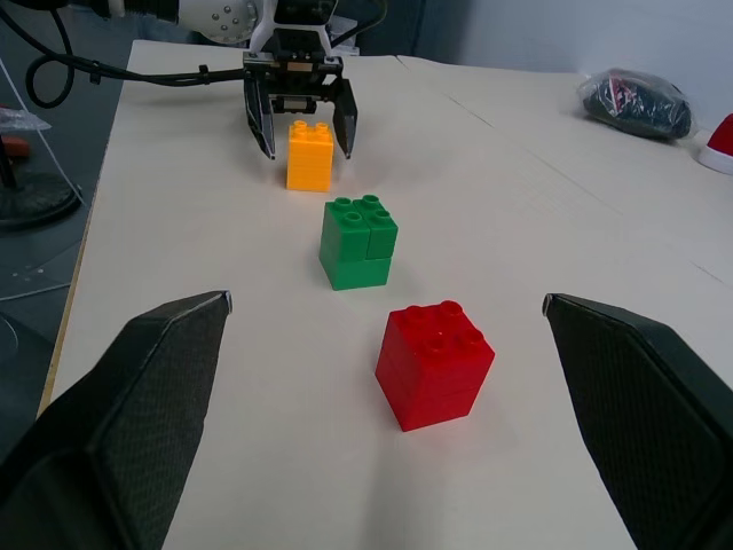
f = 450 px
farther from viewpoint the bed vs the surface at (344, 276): Not in the image.
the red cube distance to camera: 160mm.
